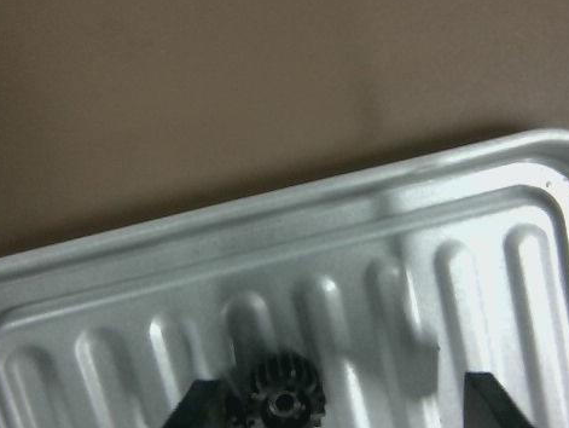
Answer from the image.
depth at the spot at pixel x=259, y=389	0.151 m
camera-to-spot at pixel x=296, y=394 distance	0.152 m
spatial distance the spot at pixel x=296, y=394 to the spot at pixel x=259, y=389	0.010 m
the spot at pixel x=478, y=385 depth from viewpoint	0.142 m
